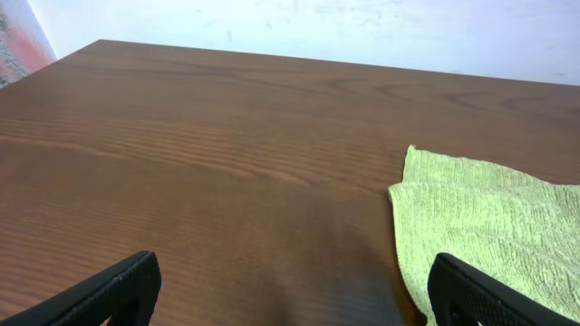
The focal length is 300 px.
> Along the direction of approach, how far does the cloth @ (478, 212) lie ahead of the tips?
about 17.3 cm
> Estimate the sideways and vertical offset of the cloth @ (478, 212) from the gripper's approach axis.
18.7 cm to the right, 10.2 cm down
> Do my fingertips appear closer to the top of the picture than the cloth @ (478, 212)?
no
